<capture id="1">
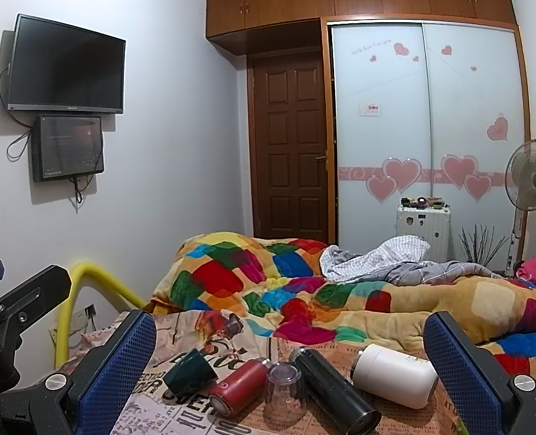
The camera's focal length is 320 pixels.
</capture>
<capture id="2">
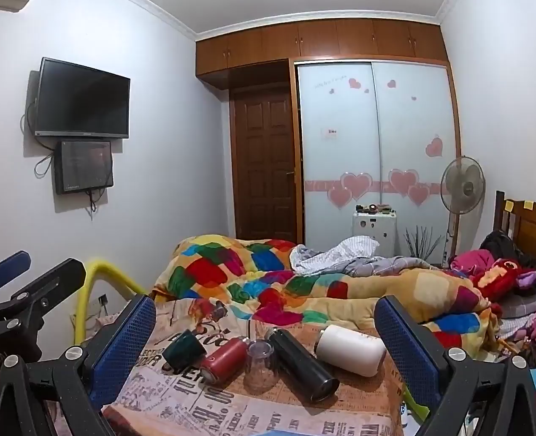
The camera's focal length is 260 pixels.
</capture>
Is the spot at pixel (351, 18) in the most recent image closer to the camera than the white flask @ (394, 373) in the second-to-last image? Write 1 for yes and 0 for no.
0
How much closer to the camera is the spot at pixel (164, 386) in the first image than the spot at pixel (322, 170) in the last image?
1762 mm.
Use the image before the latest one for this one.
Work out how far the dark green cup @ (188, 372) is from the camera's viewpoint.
508 mm.
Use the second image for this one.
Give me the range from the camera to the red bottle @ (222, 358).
463 mm.
